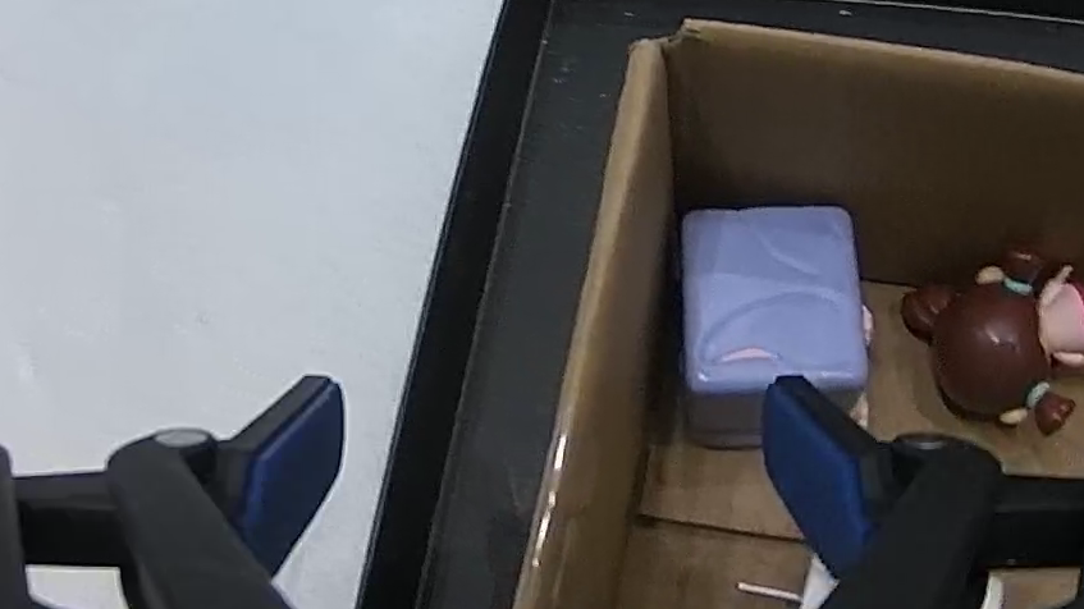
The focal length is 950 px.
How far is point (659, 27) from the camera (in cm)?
28.7
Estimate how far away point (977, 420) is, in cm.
20.5
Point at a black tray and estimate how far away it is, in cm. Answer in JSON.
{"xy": [493, 374], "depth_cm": 24.2}
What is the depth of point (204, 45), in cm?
32.3
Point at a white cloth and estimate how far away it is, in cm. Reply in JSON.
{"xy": [67, 137], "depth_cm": 31.5}
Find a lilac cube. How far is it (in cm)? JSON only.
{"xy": [771, 282], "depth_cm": 18.7}
